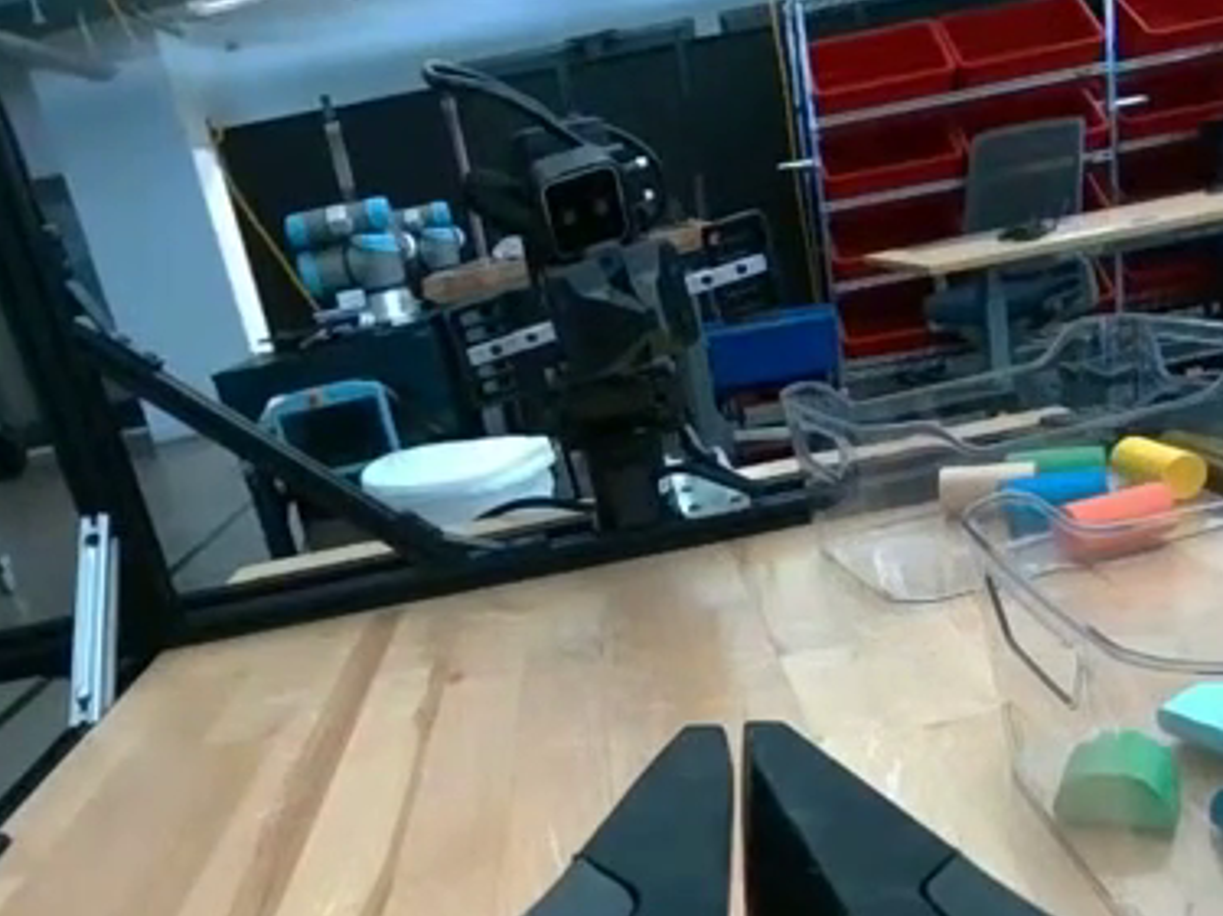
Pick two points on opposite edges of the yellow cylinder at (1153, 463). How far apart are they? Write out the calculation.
Actual size ≈ 5.8 cm
Edges: (1114, 450), (1206, 482)
Apparent size = √((1206 − 1114)² + (482 − 450)²) = 97 px
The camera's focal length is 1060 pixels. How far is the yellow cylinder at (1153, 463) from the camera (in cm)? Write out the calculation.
Distance = focal length × actual size / apparent size = 1060 × 5.8 / 97 = 63.4 cm
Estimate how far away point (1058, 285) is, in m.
3.396
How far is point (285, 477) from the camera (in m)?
0.738
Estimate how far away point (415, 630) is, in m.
0.710
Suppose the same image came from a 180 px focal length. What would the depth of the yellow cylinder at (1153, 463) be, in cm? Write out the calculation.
Distance = focal length × actual size / apparent size = 180 × 5.8 / 97 = 10.8 cm
